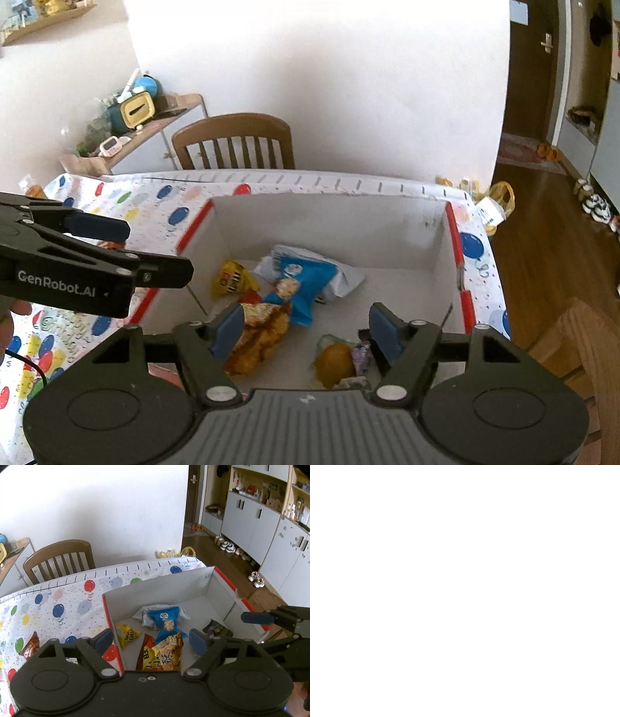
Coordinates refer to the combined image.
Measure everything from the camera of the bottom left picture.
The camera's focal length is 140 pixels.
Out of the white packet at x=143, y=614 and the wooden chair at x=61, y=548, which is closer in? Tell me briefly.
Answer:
The closer one is the white packet.
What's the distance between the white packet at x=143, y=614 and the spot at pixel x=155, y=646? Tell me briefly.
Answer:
~8.6 centimetres
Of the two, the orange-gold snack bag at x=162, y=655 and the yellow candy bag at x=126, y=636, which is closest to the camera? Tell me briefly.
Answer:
The orange-gold snack bag is closest.
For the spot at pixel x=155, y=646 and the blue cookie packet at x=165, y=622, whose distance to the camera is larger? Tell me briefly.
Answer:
The more distant is the blue cookie packet at x=165, y=622.
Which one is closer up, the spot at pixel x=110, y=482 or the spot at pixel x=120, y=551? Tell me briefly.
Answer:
It looks like the spot at pixel x=110, y=482 is nearer.
